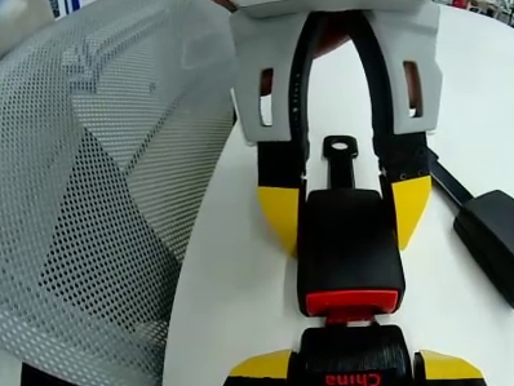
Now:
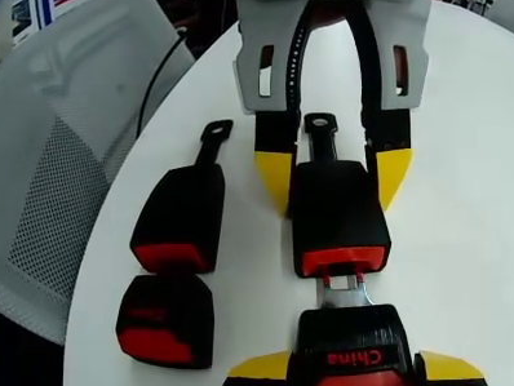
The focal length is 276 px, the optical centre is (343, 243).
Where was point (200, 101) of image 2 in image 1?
hidden
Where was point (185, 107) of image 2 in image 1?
hidden
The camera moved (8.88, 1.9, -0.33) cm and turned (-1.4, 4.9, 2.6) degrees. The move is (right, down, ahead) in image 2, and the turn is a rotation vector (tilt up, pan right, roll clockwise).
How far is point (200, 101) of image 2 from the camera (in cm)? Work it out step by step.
In image 1: hidden, so can't triangulate
Depth by eye ≈ 26.4 cm
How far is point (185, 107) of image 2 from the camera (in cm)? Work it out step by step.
In image 1: hidden, so can't triangulate
Depth by eye ≈ 25.7 cm
